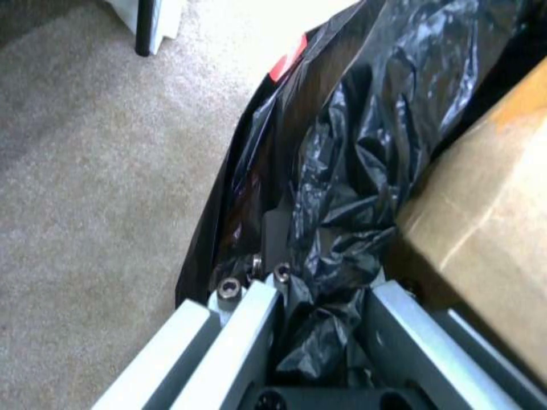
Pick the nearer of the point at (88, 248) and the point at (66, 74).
the point at (88, 248)
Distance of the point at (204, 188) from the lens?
about 0.484 meters
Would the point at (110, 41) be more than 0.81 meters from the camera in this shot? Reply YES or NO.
NO
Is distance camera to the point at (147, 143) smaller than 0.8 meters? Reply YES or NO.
YES
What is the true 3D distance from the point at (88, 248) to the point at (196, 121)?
about 0.249 meters
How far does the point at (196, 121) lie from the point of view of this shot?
about 0.527 meters
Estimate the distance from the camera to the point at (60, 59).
about 0.443 meters
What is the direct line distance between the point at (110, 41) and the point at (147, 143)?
about 0.171 meters
